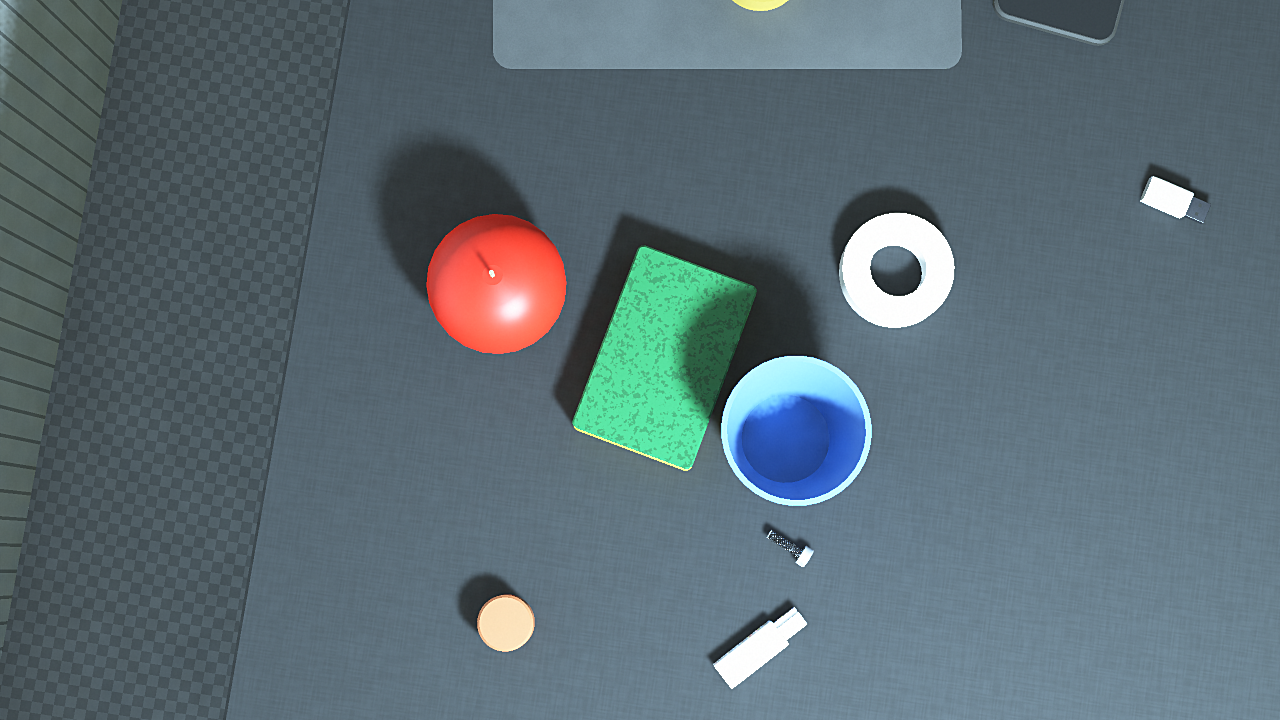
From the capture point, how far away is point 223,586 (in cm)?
179.5

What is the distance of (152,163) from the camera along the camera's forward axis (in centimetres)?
183.2

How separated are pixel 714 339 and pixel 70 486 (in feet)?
2.864

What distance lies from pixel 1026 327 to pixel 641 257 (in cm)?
22.5

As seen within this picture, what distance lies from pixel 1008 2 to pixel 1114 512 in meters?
0.299

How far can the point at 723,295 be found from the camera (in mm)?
1136

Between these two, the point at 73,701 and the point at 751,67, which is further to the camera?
the point at 73,701

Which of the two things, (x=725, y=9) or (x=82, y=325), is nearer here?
(x=725, y=9)

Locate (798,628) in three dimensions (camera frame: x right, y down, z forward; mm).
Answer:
(89, 150, 1134)

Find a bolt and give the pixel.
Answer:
[792, 548]

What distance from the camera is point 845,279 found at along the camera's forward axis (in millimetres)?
1143

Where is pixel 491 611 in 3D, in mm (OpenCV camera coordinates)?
(-82, 139, 1121)

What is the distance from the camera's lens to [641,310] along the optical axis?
3.724 ft

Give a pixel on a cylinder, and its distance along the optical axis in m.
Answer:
(505, 622), 1.120 m

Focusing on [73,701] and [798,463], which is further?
[73,701]

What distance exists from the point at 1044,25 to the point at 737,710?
0.429 meters

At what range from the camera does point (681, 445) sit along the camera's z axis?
1128 mm

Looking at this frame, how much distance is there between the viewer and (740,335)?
1135 mm

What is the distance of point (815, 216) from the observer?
3.825 ft
